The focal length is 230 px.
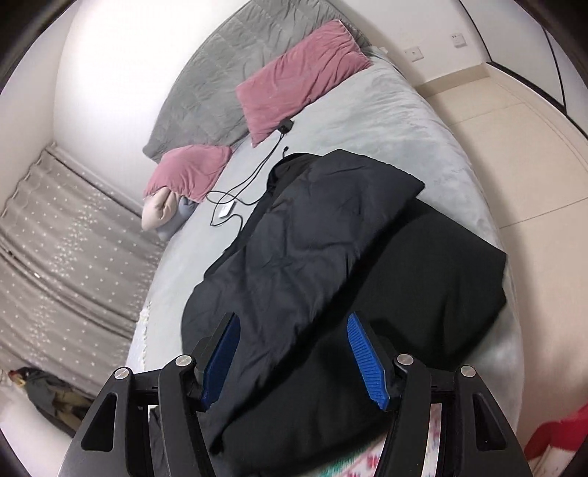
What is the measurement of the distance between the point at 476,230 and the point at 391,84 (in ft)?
1.638

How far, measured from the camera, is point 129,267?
185.7 cm

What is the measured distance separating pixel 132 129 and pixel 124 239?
1.147 metres

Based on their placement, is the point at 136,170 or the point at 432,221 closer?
the point at 432,221

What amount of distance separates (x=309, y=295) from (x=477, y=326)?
0.349 feet

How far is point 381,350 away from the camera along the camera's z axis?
7.7 cm

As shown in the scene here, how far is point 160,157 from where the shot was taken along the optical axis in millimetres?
1467

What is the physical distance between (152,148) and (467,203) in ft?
6.564

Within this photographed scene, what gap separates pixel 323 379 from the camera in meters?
0.124

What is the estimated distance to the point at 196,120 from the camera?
1186 millimetres

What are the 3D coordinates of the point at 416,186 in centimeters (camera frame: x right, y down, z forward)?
(8.4, -4.6, 13.3)

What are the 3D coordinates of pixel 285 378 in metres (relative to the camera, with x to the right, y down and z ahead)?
(-0.006, 0.086, 0.139)

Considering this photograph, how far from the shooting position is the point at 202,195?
1216mm

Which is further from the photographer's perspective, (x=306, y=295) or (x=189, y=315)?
(x=189, y=315)

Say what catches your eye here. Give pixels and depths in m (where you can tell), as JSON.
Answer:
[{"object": "jacket", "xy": [312, 238], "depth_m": 0.169}, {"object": "black cable", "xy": [250, 184]}, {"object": "bed", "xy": [367, 110], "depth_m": 0.426}, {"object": "grey quilted cover", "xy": [220, 84], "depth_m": 0.975}]

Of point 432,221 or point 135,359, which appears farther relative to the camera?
point 135,359

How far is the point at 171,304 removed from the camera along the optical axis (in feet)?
2.405

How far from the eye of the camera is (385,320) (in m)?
0.117
